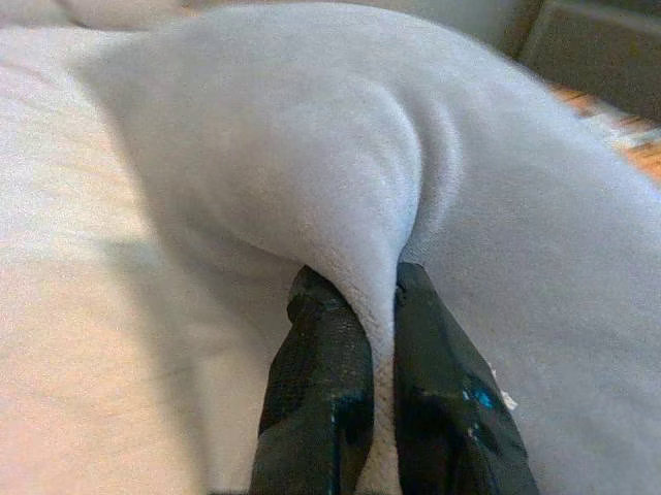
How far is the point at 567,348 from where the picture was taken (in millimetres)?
91

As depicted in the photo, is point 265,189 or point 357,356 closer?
point 357,356

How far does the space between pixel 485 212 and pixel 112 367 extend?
259 millimetres

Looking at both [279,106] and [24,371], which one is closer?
[279,106]

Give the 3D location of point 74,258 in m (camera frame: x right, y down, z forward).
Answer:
(-0.214, 0.007, 0.343)

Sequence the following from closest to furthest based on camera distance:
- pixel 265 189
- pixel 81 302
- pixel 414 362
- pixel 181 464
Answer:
pixel 414 362, pixel 265 189, pixel 181 464, pixel 81 302

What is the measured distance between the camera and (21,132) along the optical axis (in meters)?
0.48

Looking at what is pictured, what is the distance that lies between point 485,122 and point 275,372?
9.5cm

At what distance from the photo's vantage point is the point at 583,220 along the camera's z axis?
108 mm

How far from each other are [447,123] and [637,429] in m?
0.08

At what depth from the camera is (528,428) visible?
84 mm

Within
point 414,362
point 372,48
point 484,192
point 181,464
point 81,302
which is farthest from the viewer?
point 81,302

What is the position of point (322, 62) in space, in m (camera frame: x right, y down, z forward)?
(-0.004, -0.054, 0.120)

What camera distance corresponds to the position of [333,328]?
67 mm

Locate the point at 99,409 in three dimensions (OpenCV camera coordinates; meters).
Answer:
(-0.140, 0.095, 0.248)

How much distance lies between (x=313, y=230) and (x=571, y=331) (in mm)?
63

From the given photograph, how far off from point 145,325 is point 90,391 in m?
0.05

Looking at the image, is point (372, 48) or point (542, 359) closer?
point (542, 359)

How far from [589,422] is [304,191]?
2.81 inches

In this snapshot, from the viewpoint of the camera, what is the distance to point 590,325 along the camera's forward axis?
93 mm

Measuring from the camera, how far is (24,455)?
0.23 metres

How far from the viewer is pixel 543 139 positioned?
0.12m

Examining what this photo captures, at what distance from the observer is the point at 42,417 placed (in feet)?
0.79
